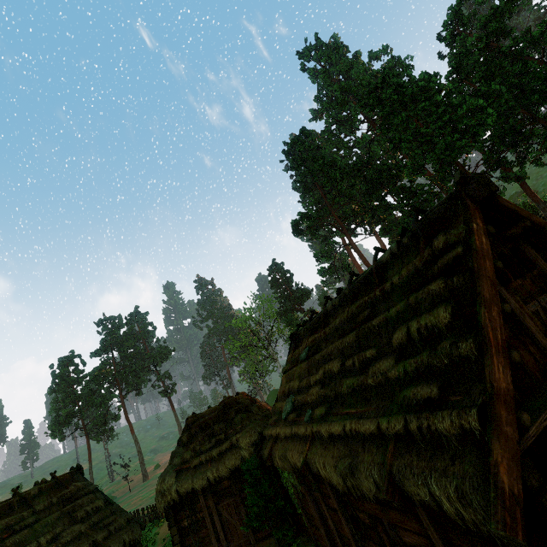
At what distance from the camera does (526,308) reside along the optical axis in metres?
5.72

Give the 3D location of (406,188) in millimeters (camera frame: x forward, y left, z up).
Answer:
(32219, -15656, 10018)

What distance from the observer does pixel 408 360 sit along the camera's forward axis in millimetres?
5633

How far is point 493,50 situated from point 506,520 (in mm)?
45373

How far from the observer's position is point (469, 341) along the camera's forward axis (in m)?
4.42

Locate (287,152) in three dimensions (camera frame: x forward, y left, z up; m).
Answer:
(43.38, -2.24, 19.18)

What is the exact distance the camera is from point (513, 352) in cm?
422

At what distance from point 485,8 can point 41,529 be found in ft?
429

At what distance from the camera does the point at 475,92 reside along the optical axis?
2691 centimetres

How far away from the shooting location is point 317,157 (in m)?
40.8

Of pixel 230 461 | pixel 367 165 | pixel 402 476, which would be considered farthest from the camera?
pixel 367 165

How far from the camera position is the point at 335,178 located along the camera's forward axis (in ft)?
119

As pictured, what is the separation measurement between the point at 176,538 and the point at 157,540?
39.9 ft

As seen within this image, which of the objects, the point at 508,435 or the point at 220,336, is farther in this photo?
the point at 220,336

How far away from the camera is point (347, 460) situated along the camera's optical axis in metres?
6.22

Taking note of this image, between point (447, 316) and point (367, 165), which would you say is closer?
point (447, 316)

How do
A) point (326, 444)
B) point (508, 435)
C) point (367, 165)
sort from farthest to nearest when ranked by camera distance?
1. point (367, 165)
2. point (326, 444)
3. point (508, 435)

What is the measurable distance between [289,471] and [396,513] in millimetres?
5499

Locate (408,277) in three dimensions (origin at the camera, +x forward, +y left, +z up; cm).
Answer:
(716, -352, -10)

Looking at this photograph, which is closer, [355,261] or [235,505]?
[235,505]

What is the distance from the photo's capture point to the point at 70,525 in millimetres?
14539

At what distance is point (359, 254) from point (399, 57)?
3668 centimetres

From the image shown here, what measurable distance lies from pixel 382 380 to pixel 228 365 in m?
78.0
